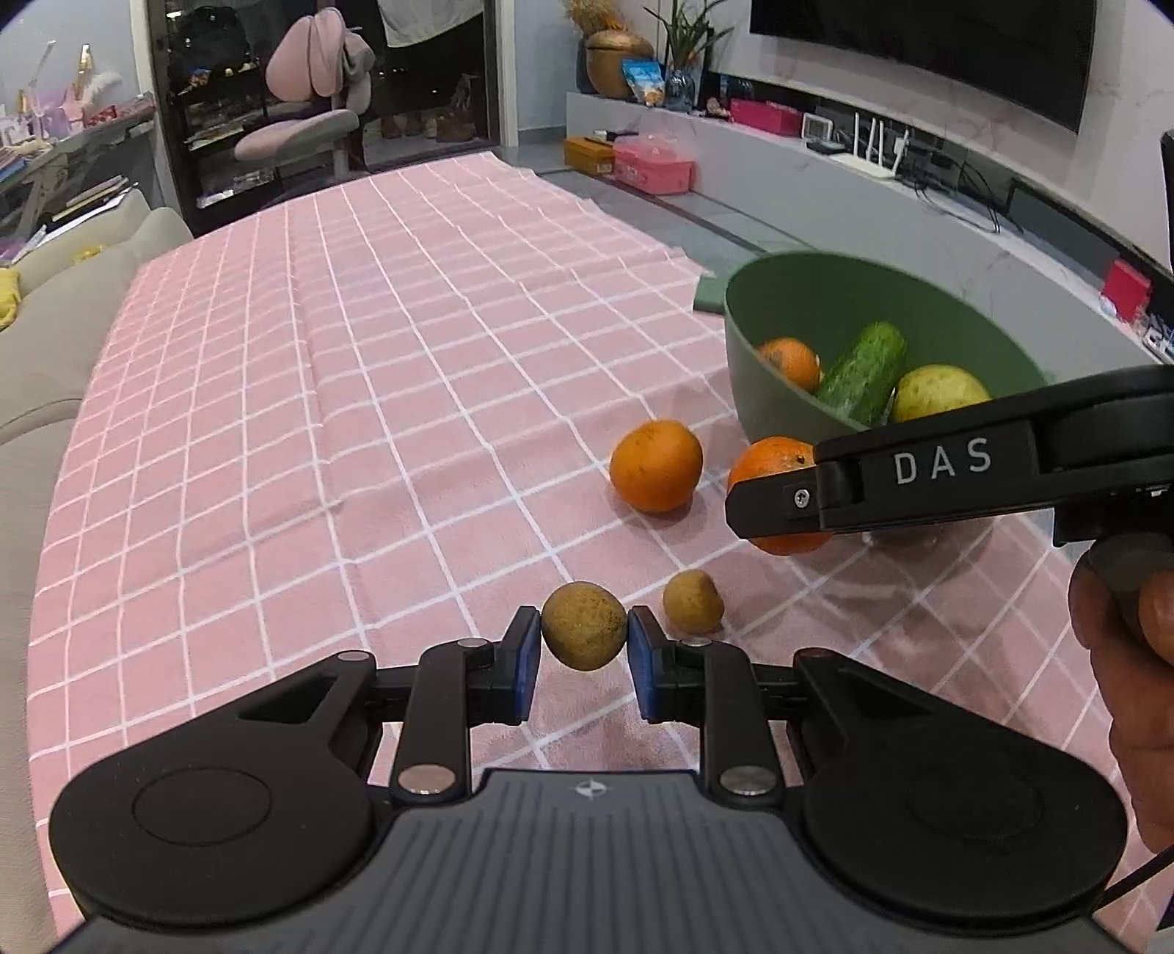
Query: Is the orange at (654, 468) more than 9.2 cm in width? Reply YES or NO.
Result: NO
Query: Find the real distance, not the image one, between the orange at (654, 468) and the pink checked cloth at (352, 419). A rough figure will do.
Result: Somewhere around 19 cm.
Query: Estimate the camera's range to the pink checked cloth. A rough figure will do.
Result: The camera is 31 cm from the pink checked cloth.
